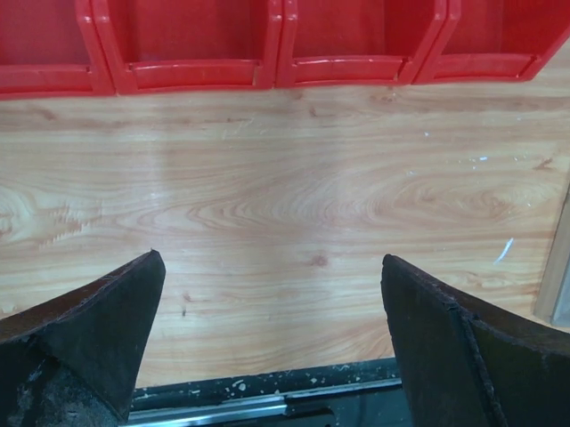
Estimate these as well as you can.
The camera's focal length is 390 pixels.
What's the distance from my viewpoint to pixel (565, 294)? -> 42.2 centimeters
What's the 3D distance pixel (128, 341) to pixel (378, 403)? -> 38.5 centimeters
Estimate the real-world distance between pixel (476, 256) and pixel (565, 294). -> 10.6 centimeters
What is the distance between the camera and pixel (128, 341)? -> 11.4 centimeters
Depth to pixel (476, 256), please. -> 41.9 centimeters
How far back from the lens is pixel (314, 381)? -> 41.1 centimeters
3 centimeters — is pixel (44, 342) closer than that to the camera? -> no
